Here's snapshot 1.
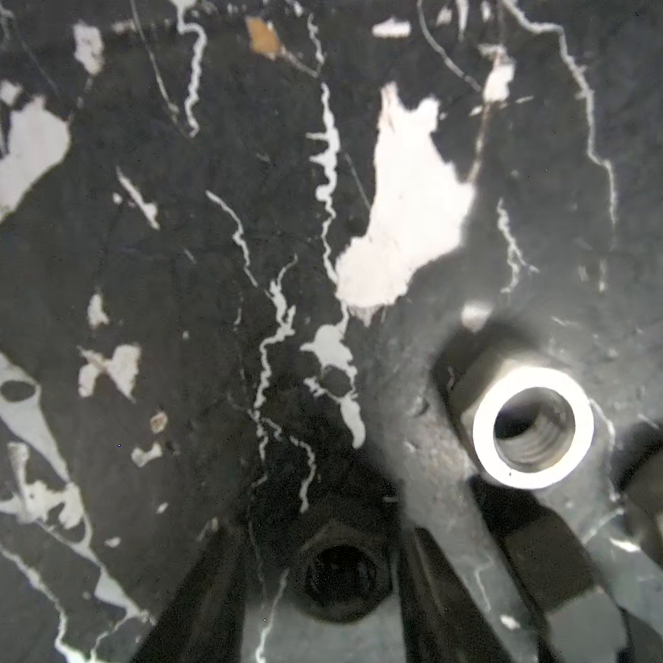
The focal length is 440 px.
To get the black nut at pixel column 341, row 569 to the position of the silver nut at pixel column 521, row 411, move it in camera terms 1.5 in right, 1.2 in up and 0.1 in forward.
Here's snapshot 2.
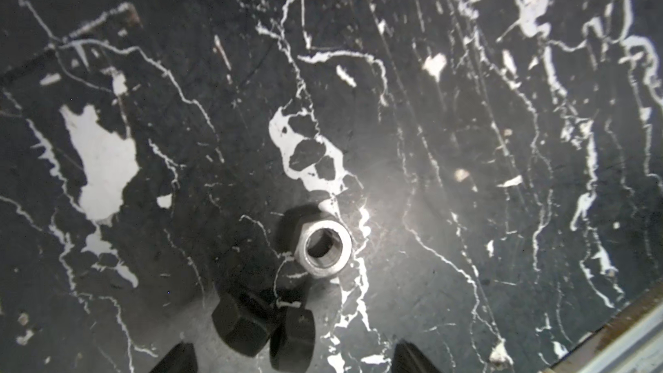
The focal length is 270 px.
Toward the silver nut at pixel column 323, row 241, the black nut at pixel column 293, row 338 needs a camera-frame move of 0.5 in right, 1.3 in up and 0.8 in forward.
